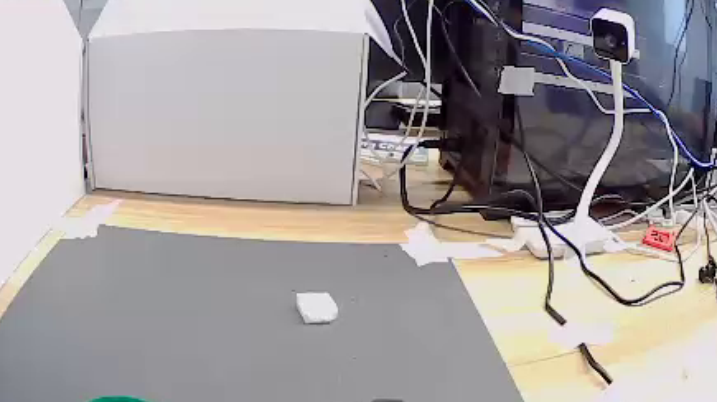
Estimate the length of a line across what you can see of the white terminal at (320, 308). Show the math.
True size ≈ 3.0 cm
Edge pixels: (295, 308), (337, 308)
Size in the image = 337 - 295 = 42 px
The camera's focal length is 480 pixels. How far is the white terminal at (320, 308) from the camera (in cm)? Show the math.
Distance = focal length · true size / size in the image = 480 · 3.0 / 42 = 34.3 cm
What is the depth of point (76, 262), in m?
0.34
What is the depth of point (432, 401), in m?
0.24
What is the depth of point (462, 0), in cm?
54.5
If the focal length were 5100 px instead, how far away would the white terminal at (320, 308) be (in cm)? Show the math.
Distance = focal length · true size / size in the image = 5100 · 3.0 / 42 = 364.3 cm
